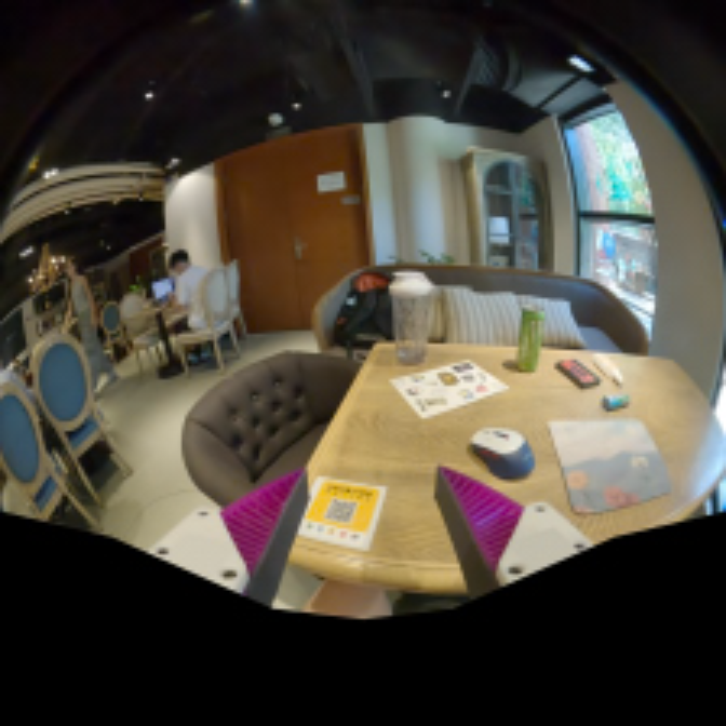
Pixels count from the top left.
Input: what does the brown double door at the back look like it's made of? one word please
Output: wood
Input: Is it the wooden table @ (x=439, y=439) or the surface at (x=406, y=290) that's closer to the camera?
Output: The wooden table @ (x=439, y=439) is closer to the camera.
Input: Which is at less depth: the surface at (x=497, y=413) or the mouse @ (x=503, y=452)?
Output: The mouse @ (x=503, y=452) is closest.
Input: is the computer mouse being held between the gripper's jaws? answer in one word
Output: no
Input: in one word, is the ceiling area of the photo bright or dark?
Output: dark
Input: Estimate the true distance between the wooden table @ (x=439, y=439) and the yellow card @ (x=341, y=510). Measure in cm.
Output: roughly 20cm
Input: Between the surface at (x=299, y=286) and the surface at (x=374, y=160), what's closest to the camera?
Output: The surface at (x=374, y=160), by the look of it.
